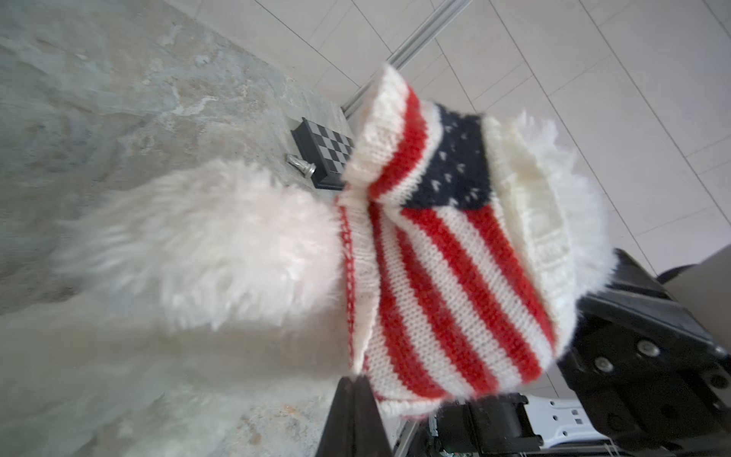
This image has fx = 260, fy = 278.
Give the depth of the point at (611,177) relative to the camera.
From where the picture was taken, the point at (611,177) is about 54.1 cm away.

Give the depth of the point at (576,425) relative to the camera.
From where the picture was taken, the point at (576,425) is about 35.4 cm away.

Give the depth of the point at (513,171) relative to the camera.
From where the picture was taken, the point at (513,171) is about 9.9 cm away.

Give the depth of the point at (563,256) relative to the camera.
From where the picture was taken, the point at (563,256) is about 9.2 cm away.

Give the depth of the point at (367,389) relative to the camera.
From where the picture was taken, the point at (367,389) is about 8.3 cm away.

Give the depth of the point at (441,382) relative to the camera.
From where the picture was taken, the point at (441,382) is about 9.2 cm away.

